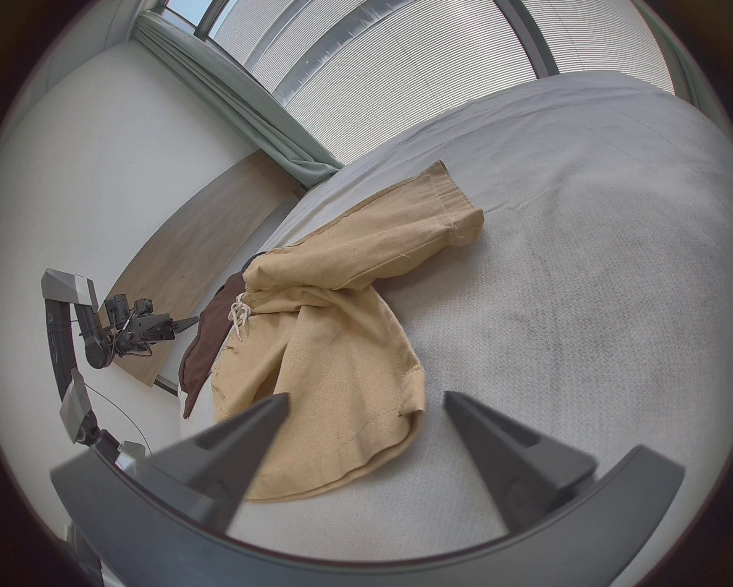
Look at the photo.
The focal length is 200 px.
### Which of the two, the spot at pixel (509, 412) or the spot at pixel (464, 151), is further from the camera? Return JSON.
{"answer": "spot at pixel (464, 151)"}

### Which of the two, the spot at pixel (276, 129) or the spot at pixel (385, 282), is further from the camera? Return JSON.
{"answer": "spot at pixel (276, 129)"}

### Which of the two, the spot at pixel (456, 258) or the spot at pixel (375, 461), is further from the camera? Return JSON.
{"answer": "spot at pixel (456, 258)"}

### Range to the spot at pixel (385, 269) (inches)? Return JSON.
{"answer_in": 5.5}

